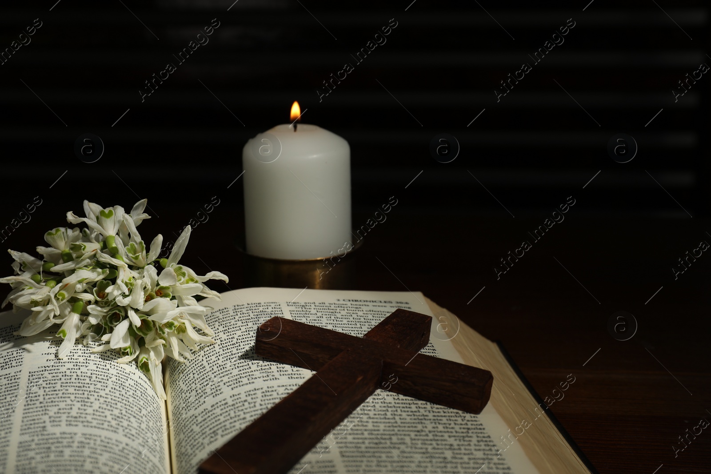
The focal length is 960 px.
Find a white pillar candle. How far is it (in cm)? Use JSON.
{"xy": [297, 193], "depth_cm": 51.2}
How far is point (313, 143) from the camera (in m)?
0.512
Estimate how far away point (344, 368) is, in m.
0.415
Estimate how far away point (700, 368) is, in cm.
46.7
